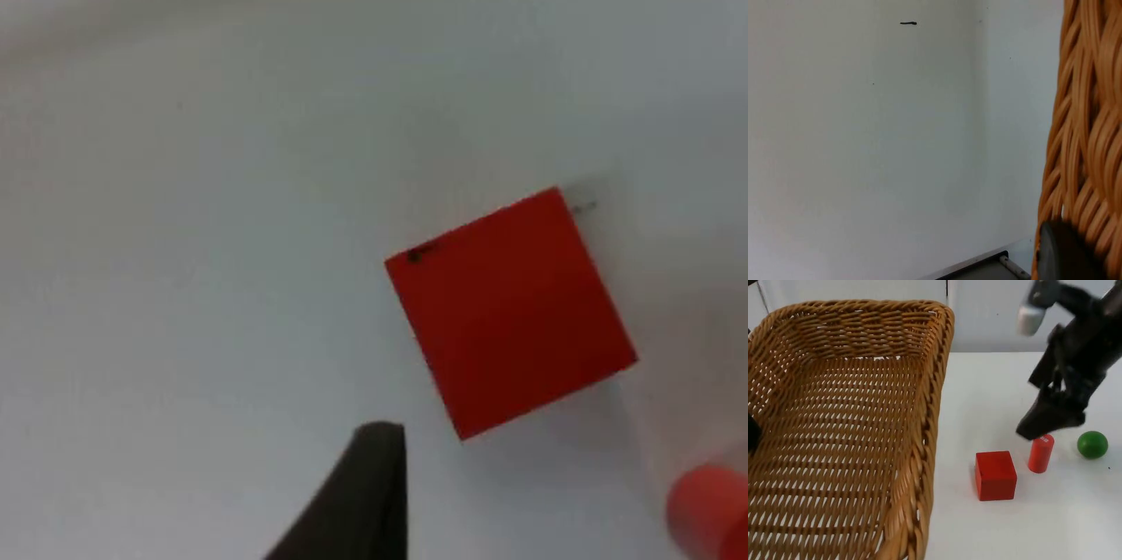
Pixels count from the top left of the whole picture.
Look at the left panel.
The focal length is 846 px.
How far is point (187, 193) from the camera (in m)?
0.268
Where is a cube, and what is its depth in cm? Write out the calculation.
Location: (510, 313)
Edge pixels: (475, 221), (553, 400)
Size in pixels = √((553 - 475)² + (400 - 221)²) = 195 px
Physical size ≈ 4.9 cm
Depth = focal length · physical size / size in pixels = 846 · 4.9 / 195 = 21.3 cm
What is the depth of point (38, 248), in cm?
26.6
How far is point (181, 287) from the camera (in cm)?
26.4
